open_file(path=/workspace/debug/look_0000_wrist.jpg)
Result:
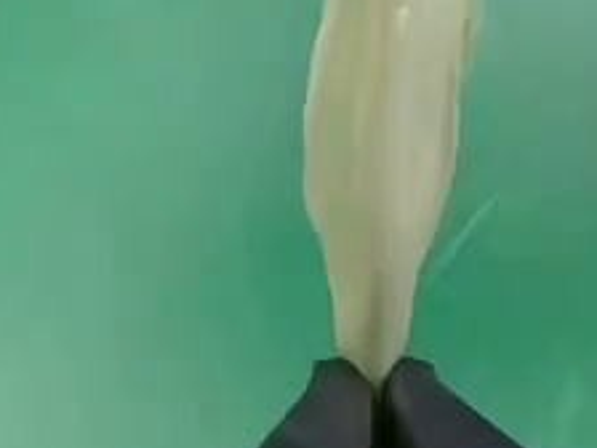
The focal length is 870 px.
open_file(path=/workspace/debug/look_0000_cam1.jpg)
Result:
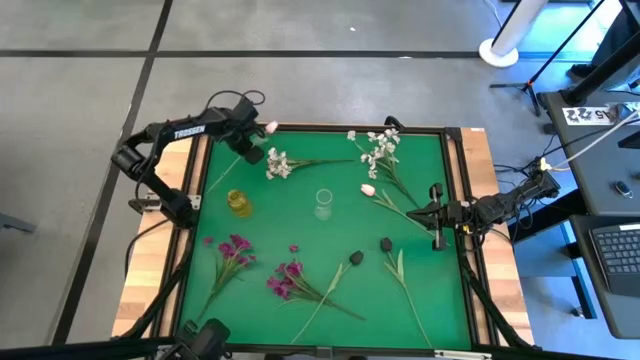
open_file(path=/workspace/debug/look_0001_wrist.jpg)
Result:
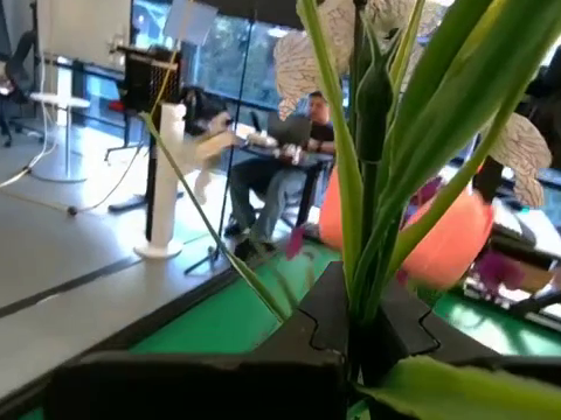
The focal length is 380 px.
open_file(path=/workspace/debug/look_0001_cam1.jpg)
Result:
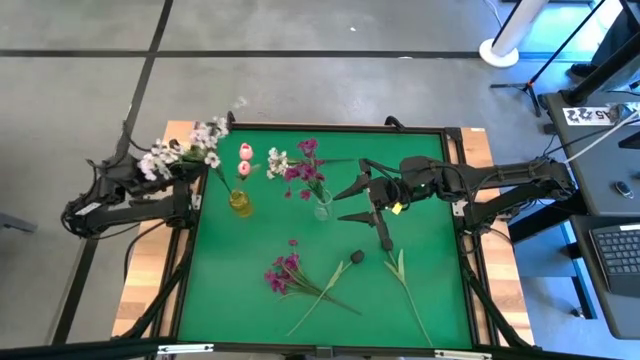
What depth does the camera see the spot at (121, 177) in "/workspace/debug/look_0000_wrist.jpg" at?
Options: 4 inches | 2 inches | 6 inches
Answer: 6 inches
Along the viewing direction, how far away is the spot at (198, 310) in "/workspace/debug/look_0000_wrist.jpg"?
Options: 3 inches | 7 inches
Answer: 7 inches
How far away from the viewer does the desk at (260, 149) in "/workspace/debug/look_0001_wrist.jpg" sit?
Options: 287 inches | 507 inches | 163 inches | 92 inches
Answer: 92 inches
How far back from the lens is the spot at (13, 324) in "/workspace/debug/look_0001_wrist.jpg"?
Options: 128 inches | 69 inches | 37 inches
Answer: 69 inches
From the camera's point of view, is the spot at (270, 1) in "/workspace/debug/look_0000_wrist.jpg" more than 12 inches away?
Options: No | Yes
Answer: No
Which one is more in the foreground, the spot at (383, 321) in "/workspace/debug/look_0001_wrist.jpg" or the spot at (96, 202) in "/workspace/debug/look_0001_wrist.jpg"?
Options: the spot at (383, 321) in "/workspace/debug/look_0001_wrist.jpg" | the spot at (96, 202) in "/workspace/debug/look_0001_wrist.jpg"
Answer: the spot at (383, 321) in "/workspace/debug/look_0001_wrist.jpg"
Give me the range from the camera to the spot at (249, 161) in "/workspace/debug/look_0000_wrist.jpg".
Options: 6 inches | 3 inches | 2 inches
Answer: 6 inches
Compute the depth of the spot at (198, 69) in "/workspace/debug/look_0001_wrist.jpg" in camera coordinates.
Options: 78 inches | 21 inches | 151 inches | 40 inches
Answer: 151 inches
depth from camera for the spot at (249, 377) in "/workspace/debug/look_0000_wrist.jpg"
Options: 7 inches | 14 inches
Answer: 7 inches
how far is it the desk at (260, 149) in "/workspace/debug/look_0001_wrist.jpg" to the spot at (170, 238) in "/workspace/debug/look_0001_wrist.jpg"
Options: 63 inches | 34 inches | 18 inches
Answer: 34 inches
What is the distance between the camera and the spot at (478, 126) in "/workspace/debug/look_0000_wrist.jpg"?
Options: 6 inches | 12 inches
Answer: 6 inches
